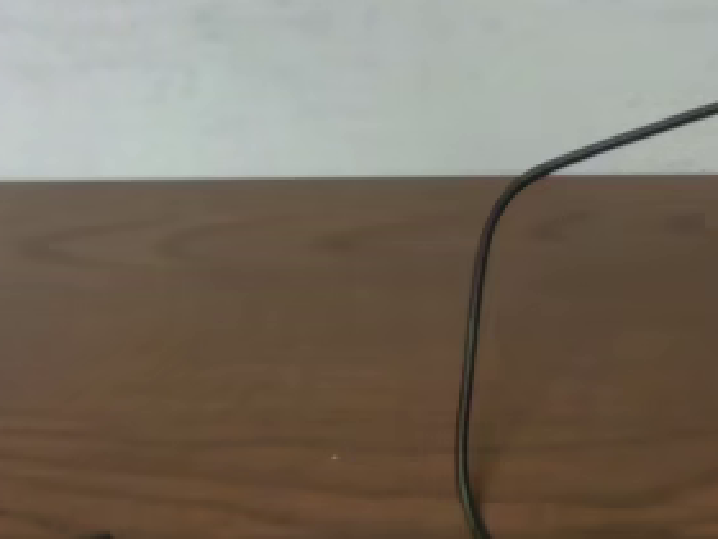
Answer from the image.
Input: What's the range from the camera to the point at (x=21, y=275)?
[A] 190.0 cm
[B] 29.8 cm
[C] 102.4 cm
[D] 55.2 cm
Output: [D] 55.2 cm
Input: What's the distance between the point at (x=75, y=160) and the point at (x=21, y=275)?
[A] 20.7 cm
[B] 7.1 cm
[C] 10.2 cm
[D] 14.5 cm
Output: [D] 14.5 cm
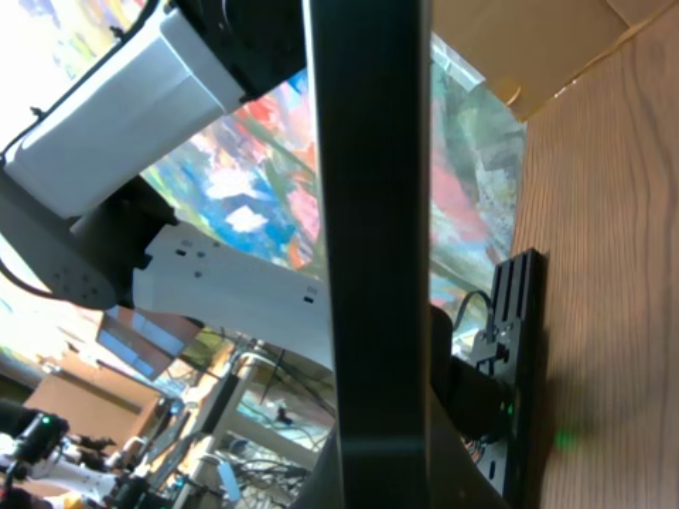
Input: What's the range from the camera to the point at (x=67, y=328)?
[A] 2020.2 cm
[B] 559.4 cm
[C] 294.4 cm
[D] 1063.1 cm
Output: [C] 294.4 cm
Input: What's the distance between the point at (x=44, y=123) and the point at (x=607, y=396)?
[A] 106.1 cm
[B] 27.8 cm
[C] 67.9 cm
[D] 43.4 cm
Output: [D] 43.4 cm
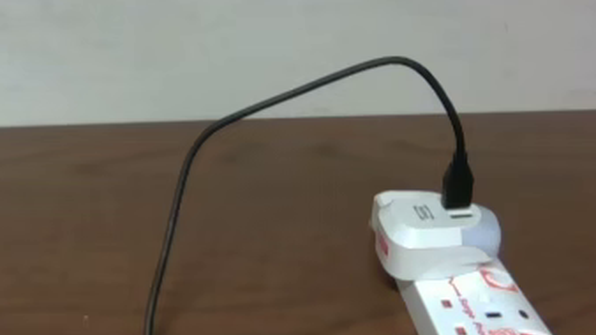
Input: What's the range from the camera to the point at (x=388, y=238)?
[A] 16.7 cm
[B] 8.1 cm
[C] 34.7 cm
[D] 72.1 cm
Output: [C] 34.7 cm
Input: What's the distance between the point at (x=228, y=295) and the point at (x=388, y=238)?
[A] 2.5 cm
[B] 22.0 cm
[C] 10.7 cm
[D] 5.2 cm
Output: [C] 10.7 cm
